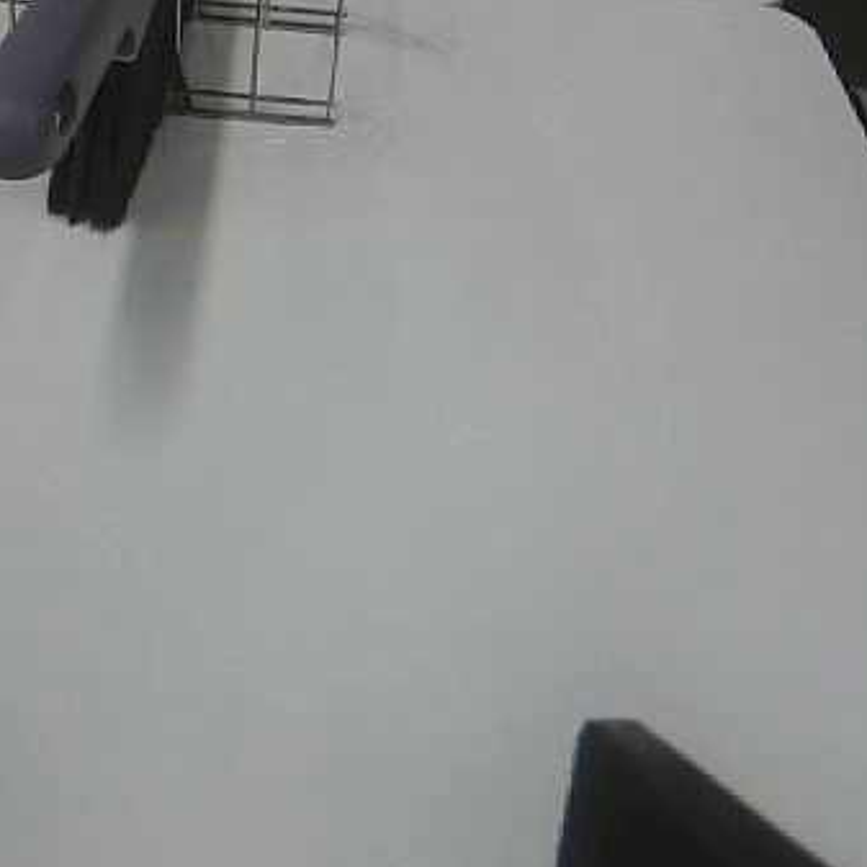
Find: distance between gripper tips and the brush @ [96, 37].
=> 32.2 cm.
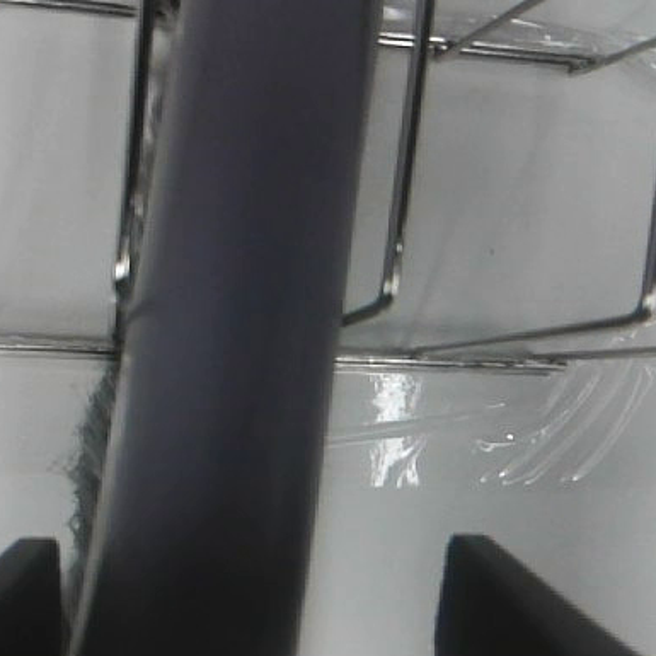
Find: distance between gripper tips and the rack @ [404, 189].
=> 12.1 cm.
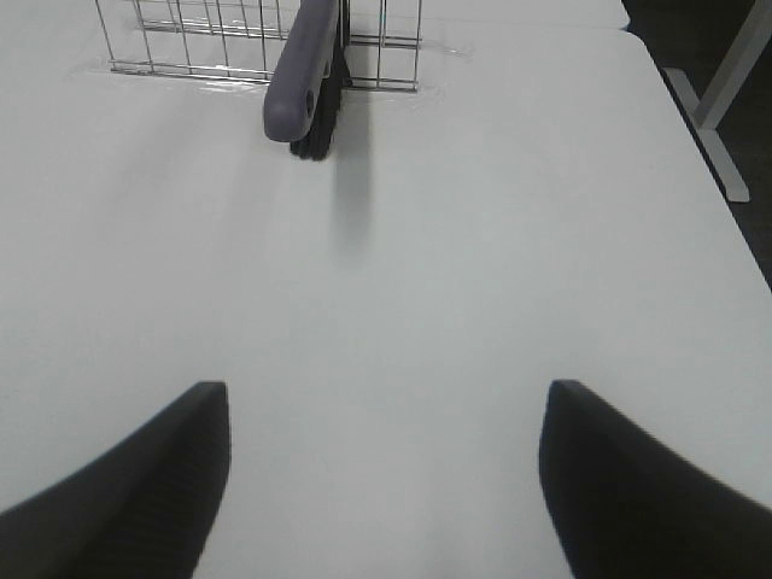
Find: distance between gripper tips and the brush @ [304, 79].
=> 29.2 cm.
